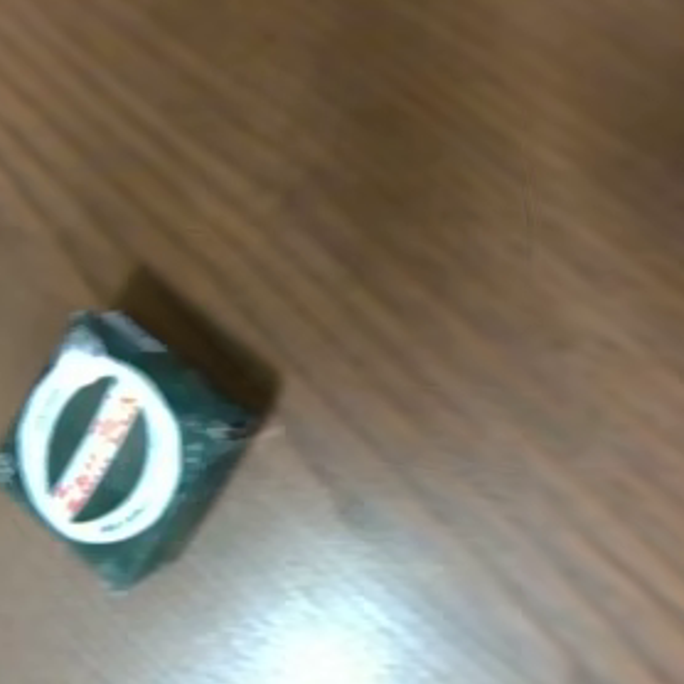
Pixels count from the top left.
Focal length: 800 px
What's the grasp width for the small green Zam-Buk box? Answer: Best guess: 65 millimetres.
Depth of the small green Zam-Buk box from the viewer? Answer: Around 235 millimetres.
